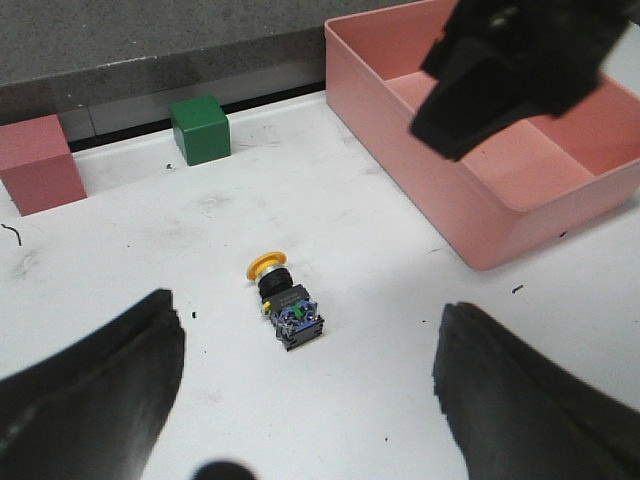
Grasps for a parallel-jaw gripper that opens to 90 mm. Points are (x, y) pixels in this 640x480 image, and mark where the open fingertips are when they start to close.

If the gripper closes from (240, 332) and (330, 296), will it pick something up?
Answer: Yes

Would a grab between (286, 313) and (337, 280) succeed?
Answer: No

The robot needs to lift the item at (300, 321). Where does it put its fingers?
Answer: [[261, 334], [321, 306]]

